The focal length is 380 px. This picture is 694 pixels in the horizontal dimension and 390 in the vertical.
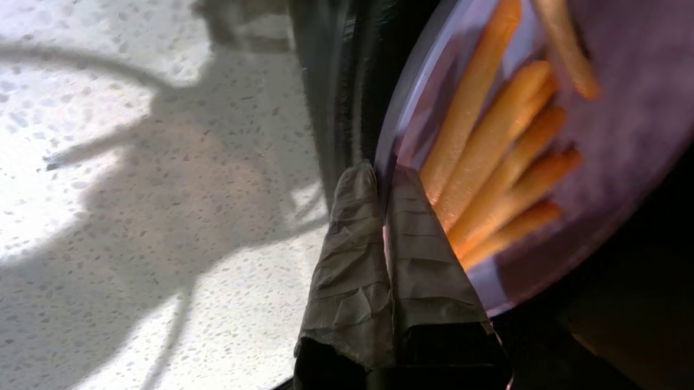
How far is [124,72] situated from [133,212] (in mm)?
61

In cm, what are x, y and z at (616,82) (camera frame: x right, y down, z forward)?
(13.7, -5.7, 19.6)

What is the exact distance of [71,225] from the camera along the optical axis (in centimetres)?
15.8

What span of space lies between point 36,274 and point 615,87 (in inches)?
11.30

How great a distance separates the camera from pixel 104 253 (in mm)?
172

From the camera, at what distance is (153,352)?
218 millimetres

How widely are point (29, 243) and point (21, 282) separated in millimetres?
20

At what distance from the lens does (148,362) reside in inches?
8.67

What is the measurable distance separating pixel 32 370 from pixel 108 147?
0.394 ft

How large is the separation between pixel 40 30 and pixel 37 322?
126 mm

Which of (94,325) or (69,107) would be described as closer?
(69,107)

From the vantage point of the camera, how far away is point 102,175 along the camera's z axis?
0.509 feet

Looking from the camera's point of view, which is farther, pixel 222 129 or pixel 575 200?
pixel 575 200

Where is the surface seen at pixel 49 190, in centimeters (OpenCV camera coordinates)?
(-11.6, -0.2, 14.8)

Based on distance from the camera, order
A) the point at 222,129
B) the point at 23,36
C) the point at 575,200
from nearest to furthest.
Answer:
1. the point at 23,36
2. the point at 222,129
3. the point at 575,200

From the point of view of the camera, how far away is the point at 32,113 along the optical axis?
0.133 metres

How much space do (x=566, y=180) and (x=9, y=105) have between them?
0.850ft

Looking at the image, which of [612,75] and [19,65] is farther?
[612,75]

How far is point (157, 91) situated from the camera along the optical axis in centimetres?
14.9

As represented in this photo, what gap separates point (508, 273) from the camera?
9.33 inches

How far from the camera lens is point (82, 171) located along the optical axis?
0.151 meters

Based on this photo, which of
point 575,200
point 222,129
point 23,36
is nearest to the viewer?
point 23,36

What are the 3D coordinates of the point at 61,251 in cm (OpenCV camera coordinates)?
(-12.2, 2.4, 16.1)
